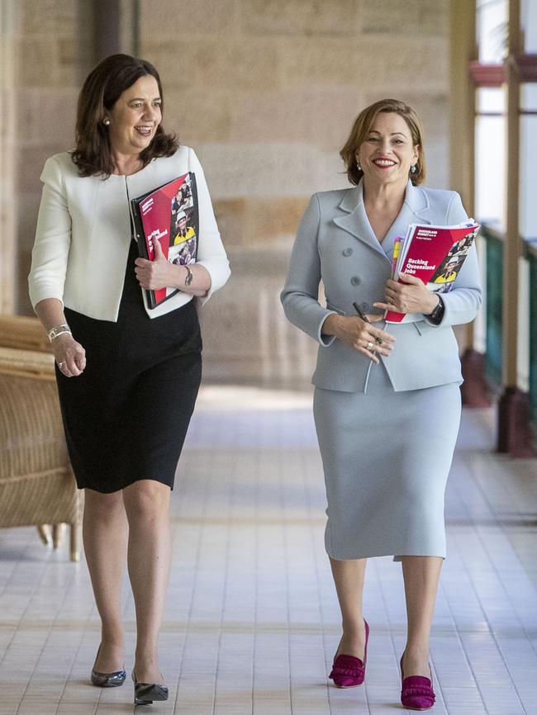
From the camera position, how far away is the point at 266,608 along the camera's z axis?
9.08 meters

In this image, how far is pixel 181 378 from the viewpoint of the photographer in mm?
7152

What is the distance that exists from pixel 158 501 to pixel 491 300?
1130 cm

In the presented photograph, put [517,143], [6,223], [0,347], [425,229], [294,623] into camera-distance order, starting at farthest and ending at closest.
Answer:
[6,223], [517,143], [0,347], [294,623], [425,229]

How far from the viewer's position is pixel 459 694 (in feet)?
24.2

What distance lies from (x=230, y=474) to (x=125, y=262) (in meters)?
6.74

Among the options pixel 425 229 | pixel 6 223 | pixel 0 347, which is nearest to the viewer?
pixel 425 229

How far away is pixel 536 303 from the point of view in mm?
14312

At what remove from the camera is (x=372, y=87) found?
2020cm

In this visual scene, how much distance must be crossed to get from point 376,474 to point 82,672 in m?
1.20

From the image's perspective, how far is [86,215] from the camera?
277 inches

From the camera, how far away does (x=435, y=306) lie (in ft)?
22.9

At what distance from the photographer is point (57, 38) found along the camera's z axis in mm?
19781

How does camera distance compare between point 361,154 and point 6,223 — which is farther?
point 6,223

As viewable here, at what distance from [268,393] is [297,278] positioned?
11721mm

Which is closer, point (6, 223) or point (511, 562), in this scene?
point (511, 562)

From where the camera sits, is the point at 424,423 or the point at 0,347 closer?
the point at 424,423

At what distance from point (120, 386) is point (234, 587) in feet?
8.51

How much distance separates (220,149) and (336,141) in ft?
3.01

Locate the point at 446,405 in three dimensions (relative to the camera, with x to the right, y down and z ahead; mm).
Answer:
(491, 133, 7129)

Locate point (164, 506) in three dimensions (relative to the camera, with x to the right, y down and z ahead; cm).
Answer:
(-29, 41, 711)

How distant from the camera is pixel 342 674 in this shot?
7.44 metres

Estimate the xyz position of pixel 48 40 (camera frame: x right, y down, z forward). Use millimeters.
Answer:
(-1687, -2427, 19797)
